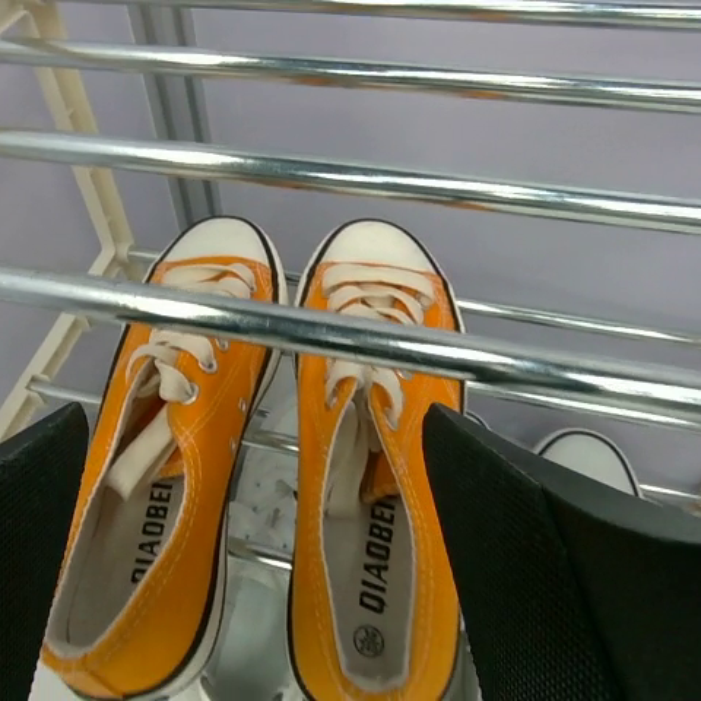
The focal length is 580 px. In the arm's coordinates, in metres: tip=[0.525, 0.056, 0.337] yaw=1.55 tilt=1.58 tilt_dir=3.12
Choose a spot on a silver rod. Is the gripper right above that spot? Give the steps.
Silver rod: at (59, 146)
Where the gripper would land: (254, 423)
Offset right in the image ≈ -0.062 m
Offset up in the image ≈ 0.087 m
Image right, in the arm's axes = (cos(yaw), sin(yaw)) = (cos(1.55), sin(1.55)) = (0.021, 1.000)
Image up, in the arm's axes = (-sin(yaw), cos(yaw)) = (-1.000, 0.021)
Move = offset right × image right + offset up × image up = -0.062 × (0.021, 1.000) + 0.087 × (-1.000, 0.021) = (-0.088, -0.060) m
Target = tip + move = (0.525, 0.056) + (-0.088, -0.060) = (0.437, -0.004) m
Length of the move = √((-0.088)² + (-0.060)²) = 0.107 m
Lined up (within 0.02 m)? 0.107 ≥ 0.02, so no
